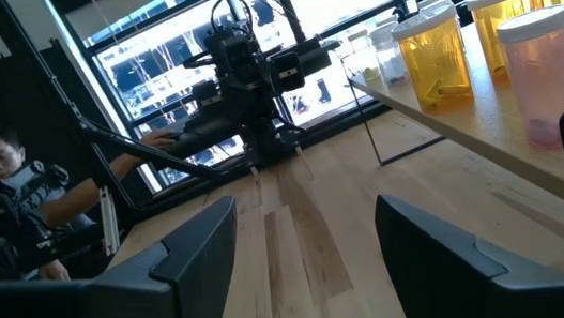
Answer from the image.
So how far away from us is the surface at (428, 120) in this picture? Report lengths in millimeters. 266mm
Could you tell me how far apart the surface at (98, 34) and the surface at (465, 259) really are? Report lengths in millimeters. 3303mm
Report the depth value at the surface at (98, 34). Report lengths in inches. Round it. 110in
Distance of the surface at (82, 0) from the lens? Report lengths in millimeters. 2707mm
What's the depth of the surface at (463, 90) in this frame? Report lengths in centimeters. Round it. 25cm
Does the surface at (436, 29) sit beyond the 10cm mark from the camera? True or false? true
